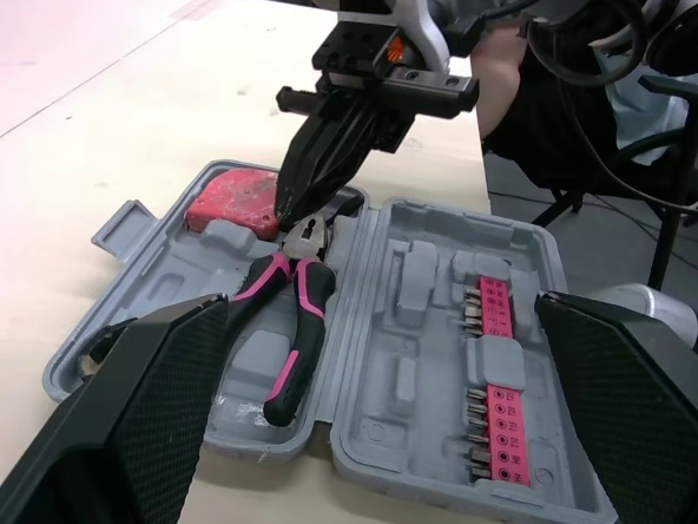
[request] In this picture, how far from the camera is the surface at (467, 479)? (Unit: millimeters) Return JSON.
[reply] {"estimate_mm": 193}
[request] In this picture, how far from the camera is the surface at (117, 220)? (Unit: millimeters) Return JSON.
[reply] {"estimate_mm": 256}
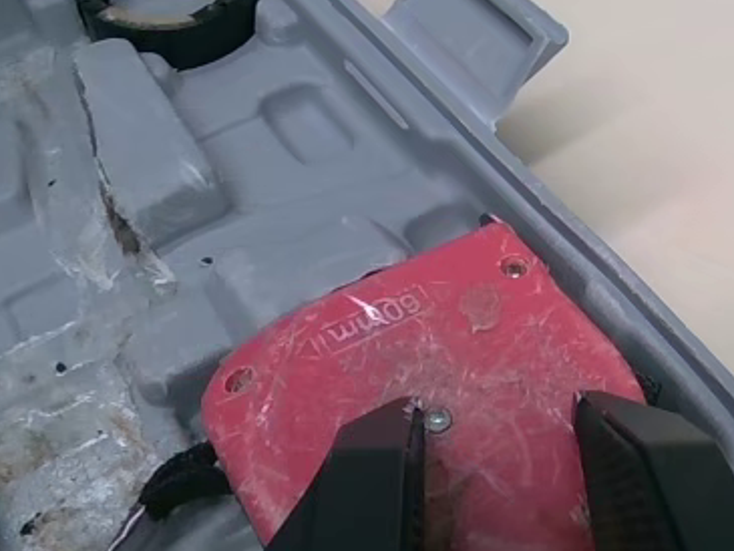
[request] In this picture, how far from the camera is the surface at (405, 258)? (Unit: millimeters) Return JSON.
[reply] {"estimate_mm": 142}
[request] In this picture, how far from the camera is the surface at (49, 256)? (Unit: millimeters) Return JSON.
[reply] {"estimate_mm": 164}
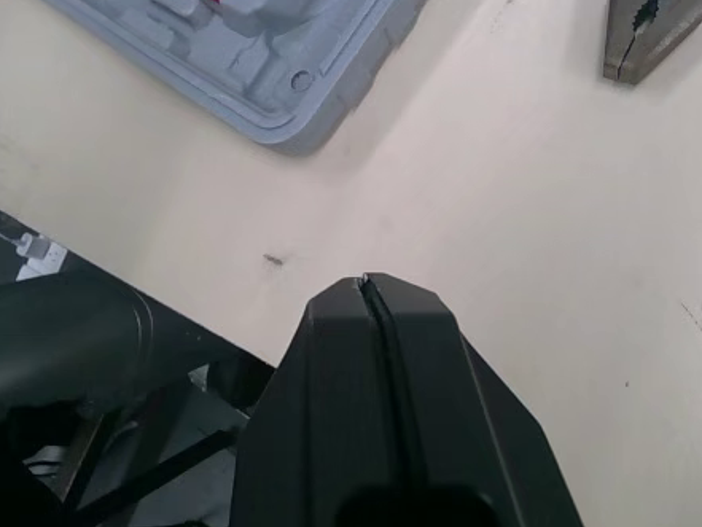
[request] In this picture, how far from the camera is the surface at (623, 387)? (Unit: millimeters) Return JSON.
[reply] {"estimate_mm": 178}
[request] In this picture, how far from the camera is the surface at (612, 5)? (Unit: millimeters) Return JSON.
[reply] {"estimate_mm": 186}
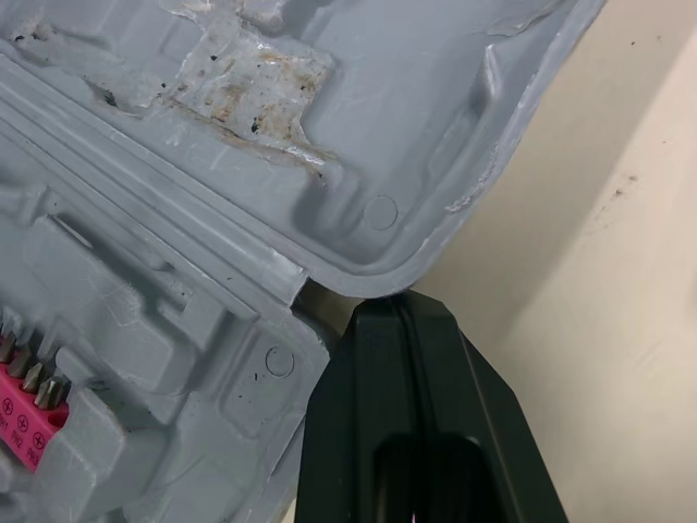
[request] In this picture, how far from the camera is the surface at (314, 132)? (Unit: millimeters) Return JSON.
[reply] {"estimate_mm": 115}
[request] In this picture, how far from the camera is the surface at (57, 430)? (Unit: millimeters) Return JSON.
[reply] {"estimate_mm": 117}
